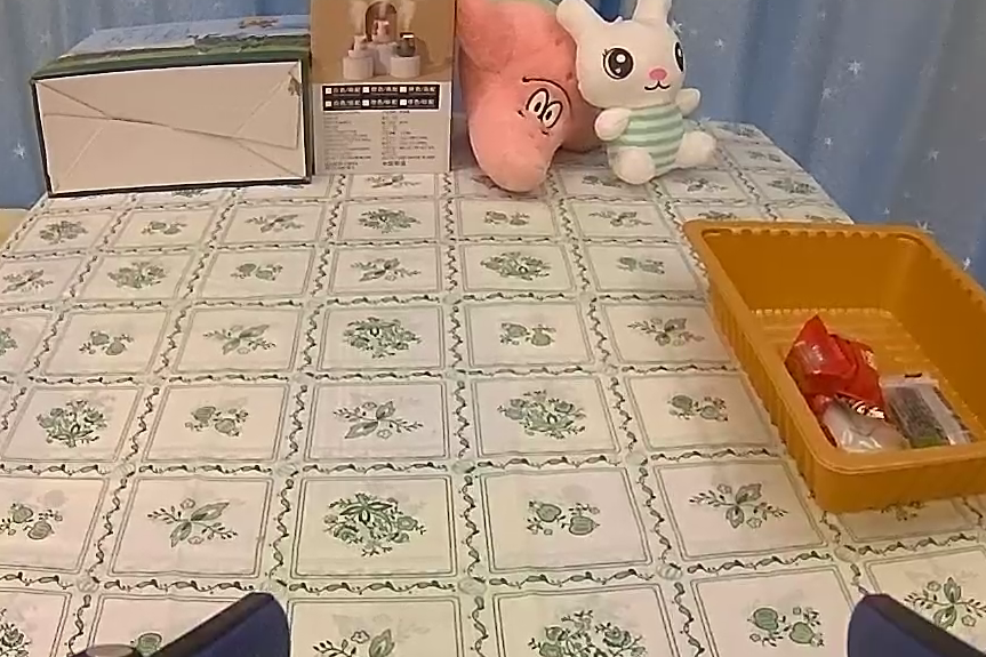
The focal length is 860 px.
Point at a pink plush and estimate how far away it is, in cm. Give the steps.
Position in the image: (524, 107)
Edge pixels: (462, 91), (575, 73)
Size in pixels = √((575 − 462)² + (91 − 73)²) = 114 px
Actual size ≈ 11.0 cm
Distance = focal length × actual size ÷ size in pixels = 860 × 11.0 ÷ 114 = 83.0 cm
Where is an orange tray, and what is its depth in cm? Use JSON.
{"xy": [887, 288], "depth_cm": 65.4}
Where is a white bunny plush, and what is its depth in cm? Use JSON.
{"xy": [633, 66], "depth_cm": 74.4}
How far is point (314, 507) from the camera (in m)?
0.44
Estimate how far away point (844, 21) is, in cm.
95.6
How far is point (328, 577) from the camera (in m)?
0.41
